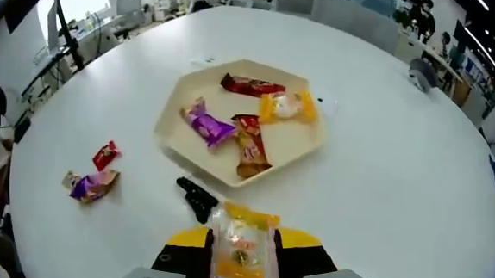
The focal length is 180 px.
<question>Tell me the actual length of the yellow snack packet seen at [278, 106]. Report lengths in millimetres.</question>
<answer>About 72 mm</answer>
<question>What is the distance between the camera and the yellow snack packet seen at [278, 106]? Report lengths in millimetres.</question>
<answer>About 224 mm</answer>
